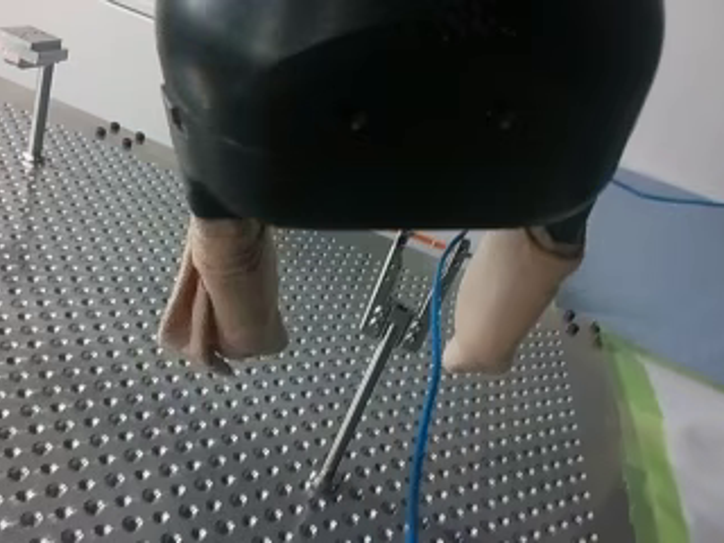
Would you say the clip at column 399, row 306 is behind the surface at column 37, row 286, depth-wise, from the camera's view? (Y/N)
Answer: N
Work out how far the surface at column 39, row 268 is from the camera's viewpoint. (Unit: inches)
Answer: 18.5
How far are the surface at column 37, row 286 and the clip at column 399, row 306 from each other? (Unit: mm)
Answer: 260
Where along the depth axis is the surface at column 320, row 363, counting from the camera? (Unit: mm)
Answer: 493
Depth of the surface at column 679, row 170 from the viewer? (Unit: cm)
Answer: 128.2
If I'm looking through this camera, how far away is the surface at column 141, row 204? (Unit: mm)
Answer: 607
